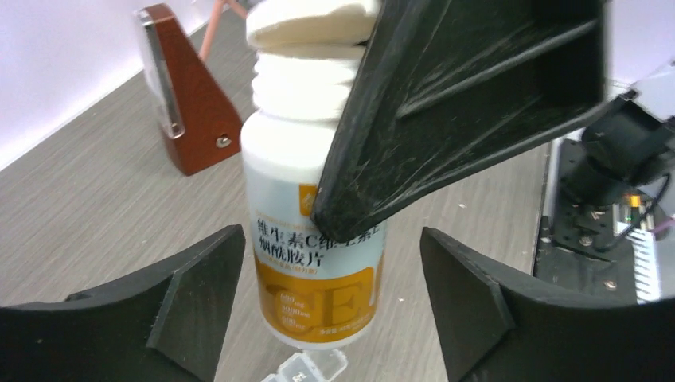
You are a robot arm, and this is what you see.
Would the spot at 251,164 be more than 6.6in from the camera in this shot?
No.
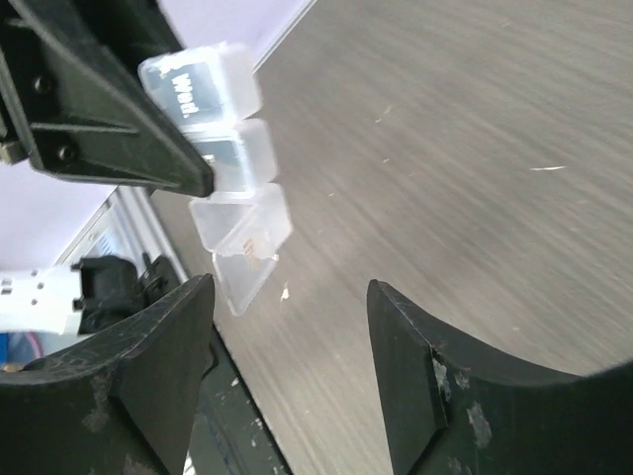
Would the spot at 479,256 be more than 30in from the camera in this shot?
No.
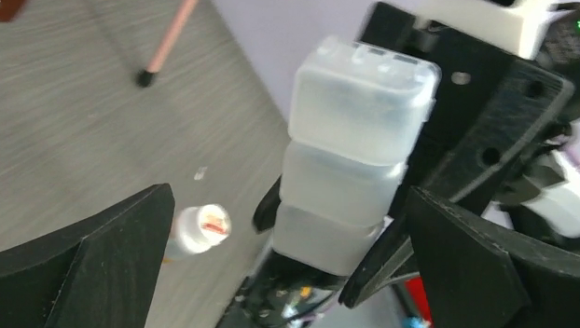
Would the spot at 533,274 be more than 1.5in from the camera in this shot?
Yes.
